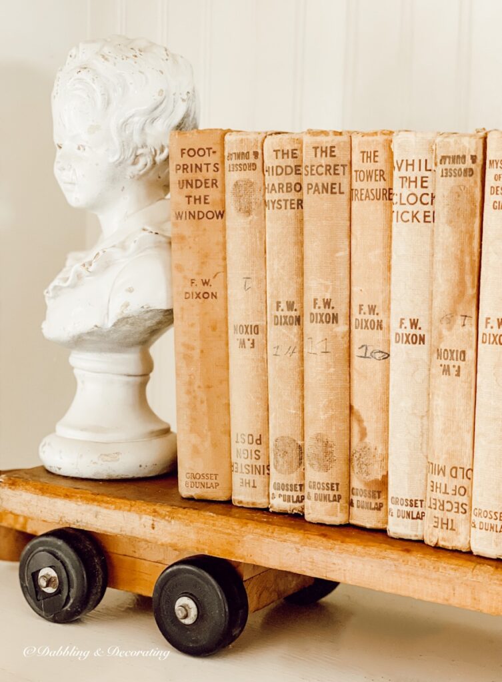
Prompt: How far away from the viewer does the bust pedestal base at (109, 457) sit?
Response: approximately 72.5 cm

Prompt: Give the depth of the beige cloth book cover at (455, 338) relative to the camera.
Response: approximately 63.3 cm

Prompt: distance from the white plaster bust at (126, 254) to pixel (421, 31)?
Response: approximately 23.4 cm

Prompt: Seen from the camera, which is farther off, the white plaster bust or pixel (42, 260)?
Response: pixel (42, 260)

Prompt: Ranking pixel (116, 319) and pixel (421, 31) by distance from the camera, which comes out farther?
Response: pixel (421, 31)

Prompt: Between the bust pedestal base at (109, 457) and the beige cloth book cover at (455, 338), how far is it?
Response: approximately 20.2 cm

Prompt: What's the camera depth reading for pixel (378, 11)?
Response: approximately 81.9 cm

